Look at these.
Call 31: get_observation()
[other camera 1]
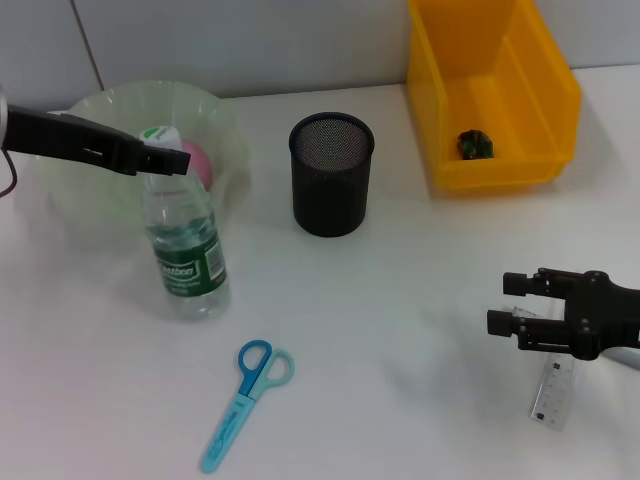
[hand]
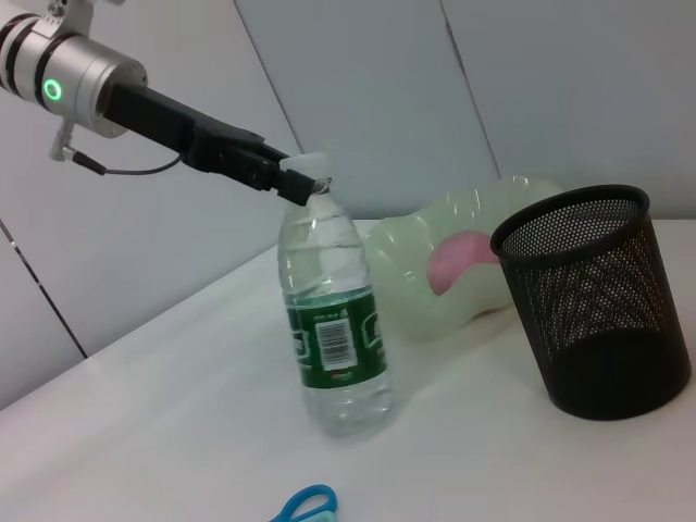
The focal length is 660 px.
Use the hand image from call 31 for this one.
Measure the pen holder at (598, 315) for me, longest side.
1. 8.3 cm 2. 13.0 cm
2.
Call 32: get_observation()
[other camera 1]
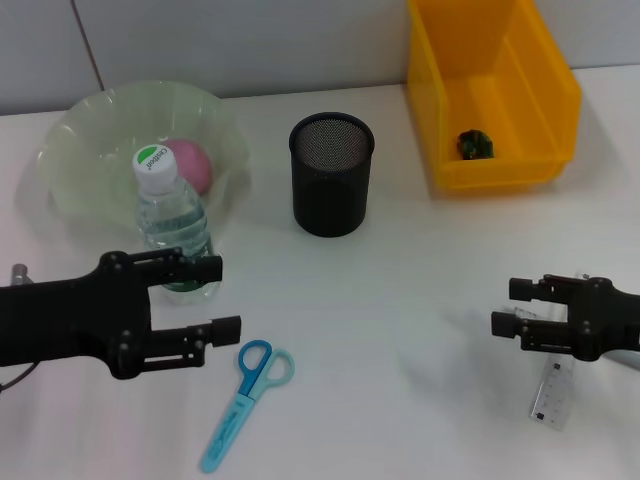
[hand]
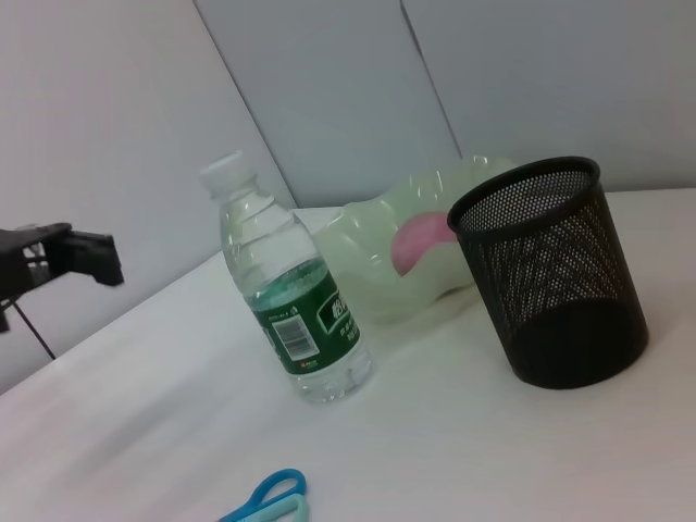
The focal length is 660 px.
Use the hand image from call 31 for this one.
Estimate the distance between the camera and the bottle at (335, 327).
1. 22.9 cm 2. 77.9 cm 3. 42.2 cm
3.
